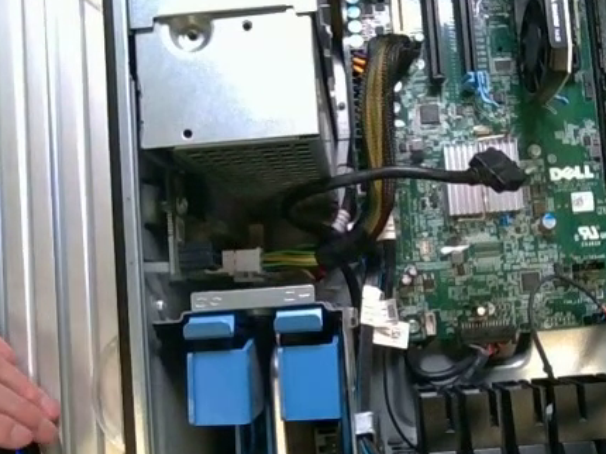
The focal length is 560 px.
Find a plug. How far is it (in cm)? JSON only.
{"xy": [496, 171], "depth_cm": 25.9}
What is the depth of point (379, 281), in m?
0.282
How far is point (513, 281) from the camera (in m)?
0.331
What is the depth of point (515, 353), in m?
0.345
